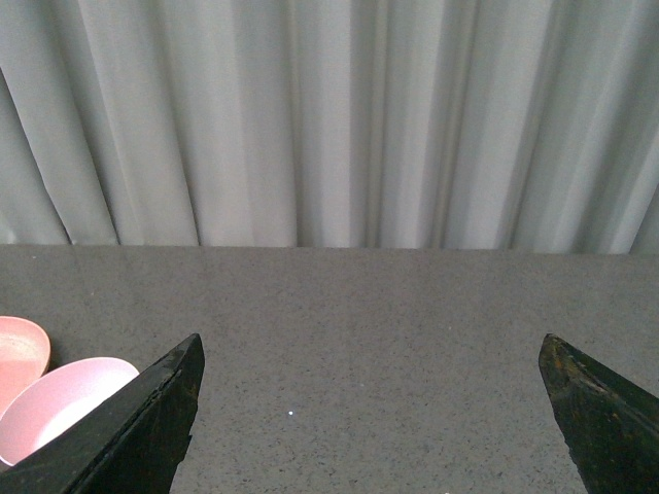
Measured from the fingertips, the plate seen at <69, 391> is four hundred thirty-eight millimetres away.
